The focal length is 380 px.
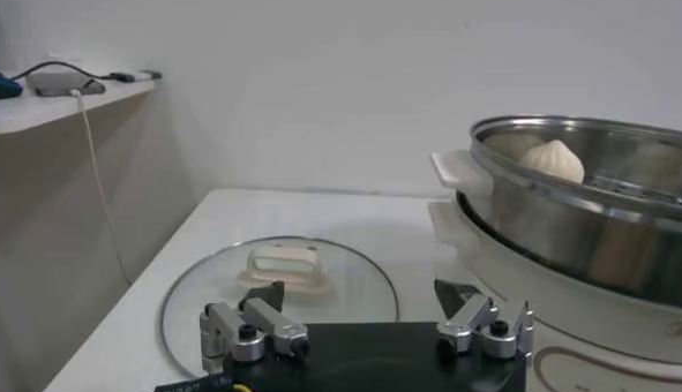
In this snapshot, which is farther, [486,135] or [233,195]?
[233,195]

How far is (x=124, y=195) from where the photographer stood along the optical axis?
31.70 inches

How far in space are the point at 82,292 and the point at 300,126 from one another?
2.253ft

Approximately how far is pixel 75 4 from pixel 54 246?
52.9 cm

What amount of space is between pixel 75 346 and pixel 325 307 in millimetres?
897

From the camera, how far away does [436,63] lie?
0.679m

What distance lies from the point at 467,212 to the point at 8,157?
0.914 meters

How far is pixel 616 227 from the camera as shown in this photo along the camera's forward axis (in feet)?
0.845

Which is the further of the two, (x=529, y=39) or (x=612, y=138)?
(x=529, y=39)

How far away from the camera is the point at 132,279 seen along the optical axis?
888mm

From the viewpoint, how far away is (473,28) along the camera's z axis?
2.145 feet

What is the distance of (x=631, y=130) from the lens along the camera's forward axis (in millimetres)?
464

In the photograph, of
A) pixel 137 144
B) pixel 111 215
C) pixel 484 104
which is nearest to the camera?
pixel 484 104

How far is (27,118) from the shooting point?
42.1 centimetres

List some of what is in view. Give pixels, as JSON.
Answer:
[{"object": "glass lid", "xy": [350, 283]}]

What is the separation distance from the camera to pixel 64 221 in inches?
32.85

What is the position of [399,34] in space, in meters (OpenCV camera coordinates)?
(0.102, -0.280, 0.662)

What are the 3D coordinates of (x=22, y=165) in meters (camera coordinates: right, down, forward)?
(-0.666, -0.064, 0.784)
